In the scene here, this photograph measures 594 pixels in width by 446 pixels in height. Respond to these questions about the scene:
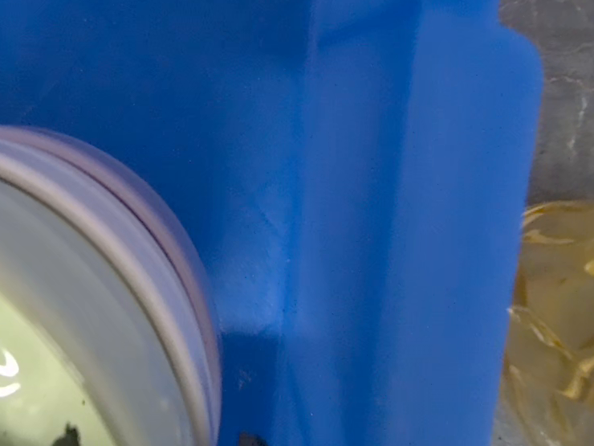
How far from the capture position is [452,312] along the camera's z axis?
0.099 m

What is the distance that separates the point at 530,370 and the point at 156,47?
13.2cm

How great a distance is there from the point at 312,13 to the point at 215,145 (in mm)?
50

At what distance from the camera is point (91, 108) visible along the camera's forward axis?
0.172 meters

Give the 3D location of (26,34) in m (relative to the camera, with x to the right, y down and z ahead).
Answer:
(-0.092, -0.060, 0.164)

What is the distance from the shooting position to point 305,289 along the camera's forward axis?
174 millimetres

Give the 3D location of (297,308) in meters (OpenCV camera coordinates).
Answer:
(-0.002, 0.025, 0.183)

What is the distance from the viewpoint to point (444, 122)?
9.3 cm

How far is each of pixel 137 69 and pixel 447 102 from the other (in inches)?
4.47

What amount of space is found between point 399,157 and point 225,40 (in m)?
0.099

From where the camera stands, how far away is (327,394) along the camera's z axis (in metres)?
0.132

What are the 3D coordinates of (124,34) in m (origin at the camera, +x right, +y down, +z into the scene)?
(-0.057, -0.059, 0.169)

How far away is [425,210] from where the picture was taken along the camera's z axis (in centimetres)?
9.5

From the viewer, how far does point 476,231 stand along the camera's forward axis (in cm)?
9.7

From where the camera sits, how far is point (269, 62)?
0.177 metres

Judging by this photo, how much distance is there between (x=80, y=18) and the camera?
16.5 centimetres
